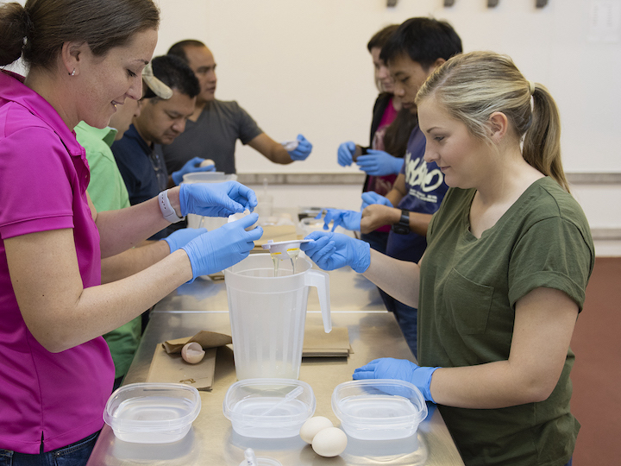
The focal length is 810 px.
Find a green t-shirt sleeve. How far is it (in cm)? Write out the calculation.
Position in the image: (550, 261)
Edges: (509, 280), (589, 243)
Apparent span = sqrt((589 - 509)**2 + (280 - 243)**2) = 88 px
True span ~ 15.1 cm
Distance = focal length * true span / apparent span = 810 * 15.1 / 88 = 139.0 cm
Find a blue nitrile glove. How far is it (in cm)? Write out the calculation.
Position in the image: (398, 373)
Edges: (357, 368), (431, 380)
Apparent span = sqrt((431 - 357)**2 + (380 - 368)**2) = 75 px
True span ~ 13.9 cm
Distance = focal length * true span / apparent span = 810 * 13.9 / 75 = 150.1 cm
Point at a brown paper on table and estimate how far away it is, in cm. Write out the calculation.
Position in the image: (183, 369)
Edges: (147, 375), (232, 341)
Apparent span = sqrt((232 - 147)**2 + (375 - 341)**2) = 92 px
True span ~ 17.8 cm
Distance = focal length * true span / apparent span = 810 * 17.8 / 92 = 156.7 cm
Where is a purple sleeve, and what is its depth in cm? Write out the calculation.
Position in the image: (30, 183)
Edges: (28, 128), (31, 232)
Apparent span = sqrt((31 - 28)**2 + (232 - 128)**2) = 104 px
True span ~ 16.0 cm
Distance = focal length * true span / apparent span = 810 * 16.0 / 104 = 124.6 cm
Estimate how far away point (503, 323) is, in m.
1.47
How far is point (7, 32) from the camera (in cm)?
134.5
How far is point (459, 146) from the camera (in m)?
1.55
